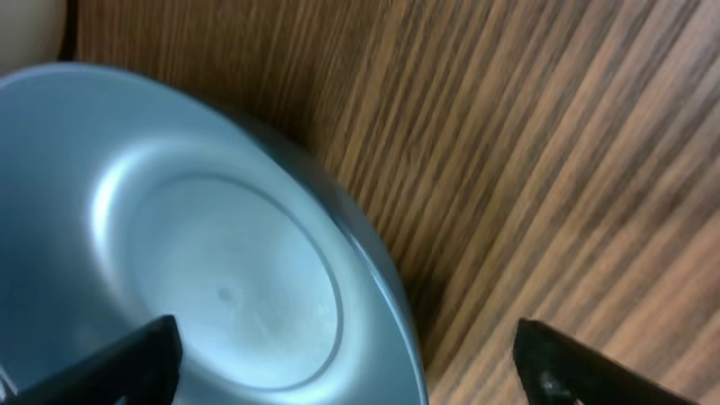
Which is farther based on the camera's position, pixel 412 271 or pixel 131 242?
pixel 131 242

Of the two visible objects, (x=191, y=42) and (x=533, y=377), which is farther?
(x=191, y=42)

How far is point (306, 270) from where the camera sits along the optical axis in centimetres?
14.3

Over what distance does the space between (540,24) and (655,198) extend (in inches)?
2.31

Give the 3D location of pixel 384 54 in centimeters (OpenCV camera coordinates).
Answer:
(0.8, -4.5, 11.3)

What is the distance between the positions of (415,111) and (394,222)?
0.128 ft

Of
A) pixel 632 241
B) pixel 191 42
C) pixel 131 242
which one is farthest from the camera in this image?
pixel 131 242

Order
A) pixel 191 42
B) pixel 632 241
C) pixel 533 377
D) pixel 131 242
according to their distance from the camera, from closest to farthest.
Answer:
pixel 533 377, pixel 632 241, pixel 191 42, pixel 131 242

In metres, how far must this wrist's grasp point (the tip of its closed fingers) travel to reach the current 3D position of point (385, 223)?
0.046

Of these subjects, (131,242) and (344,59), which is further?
(131,242)

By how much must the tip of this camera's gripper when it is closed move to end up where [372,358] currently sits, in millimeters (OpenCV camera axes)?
(6, 26, 45)

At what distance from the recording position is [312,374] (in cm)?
16.0

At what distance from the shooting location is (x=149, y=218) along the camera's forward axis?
15.9cm

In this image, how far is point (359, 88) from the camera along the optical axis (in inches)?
4.66

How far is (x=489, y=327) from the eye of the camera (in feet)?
0.434

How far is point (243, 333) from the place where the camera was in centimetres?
16.5

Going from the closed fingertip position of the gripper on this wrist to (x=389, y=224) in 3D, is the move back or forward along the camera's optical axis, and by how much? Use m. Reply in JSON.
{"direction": "forward", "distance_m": 0.036}

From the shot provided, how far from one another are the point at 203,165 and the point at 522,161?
0.111 metres

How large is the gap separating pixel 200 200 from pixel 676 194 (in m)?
0.157

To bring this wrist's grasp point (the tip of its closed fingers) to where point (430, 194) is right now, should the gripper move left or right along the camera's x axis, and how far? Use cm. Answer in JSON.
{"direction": "right", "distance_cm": 2.5}

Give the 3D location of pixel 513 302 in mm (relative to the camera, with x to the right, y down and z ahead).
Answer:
(55, 35, 126)

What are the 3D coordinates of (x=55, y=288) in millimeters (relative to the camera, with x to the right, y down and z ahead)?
(-134, 39, 160)

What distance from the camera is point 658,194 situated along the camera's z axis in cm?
10.1

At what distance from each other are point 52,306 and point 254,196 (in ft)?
0.365

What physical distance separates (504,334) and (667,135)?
0.080 metres

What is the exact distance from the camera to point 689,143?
0.314 feet

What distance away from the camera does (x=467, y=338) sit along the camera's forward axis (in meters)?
0.136
